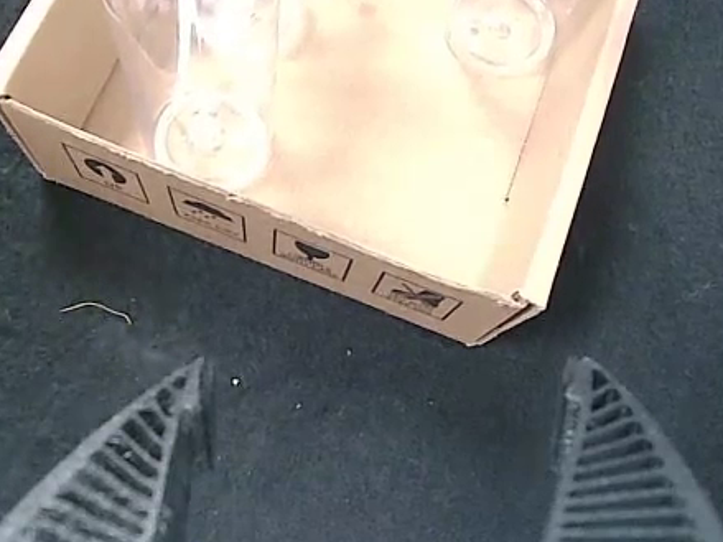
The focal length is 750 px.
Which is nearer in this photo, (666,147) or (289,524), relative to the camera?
(289,524)

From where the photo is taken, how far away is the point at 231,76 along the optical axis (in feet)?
0.662

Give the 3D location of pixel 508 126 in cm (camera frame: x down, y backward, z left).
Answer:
(-5.1, -27.0, -5.1)

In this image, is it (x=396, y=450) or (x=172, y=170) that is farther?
(x=396, y=450)

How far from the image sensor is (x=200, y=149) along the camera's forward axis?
24.0 cm

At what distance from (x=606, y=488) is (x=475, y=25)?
0.217 meters

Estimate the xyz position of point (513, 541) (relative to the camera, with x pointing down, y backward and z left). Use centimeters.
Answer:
(8.0, -22.5, -4.5)

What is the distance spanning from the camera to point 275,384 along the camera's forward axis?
0.230 metres

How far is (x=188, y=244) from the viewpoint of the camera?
240 millimetres

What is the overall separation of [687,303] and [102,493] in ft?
0.703

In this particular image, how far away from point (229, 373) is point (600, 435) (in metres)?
0.144

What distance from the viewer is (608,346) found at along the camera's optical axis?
0.248 meters

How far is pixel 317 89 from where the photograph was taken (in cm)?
26.4

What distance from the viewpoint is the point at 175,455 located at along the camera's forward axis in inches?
4.17

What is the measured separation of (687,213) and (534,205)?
0.246 feet

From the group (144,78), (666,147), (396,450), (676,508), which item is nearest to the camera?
(676,508)

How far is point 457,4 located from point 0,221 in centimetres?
17.9

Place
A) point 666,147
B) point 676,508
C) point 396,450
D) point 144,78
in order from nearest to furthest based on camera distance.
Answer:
point 676,508 < point 144,78 < point 396,450 < point 666,147

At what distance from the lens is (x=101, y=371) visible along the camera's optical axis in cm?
22.5

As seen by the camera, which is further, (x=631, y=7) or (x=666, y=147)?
(x=666, y=147)

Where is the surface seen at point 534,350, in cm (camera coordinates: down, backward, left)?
(2.5, -24.4, -5.5)

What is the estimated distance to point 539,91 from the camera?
276 mm

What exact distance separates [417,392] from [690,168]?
12.7 cm
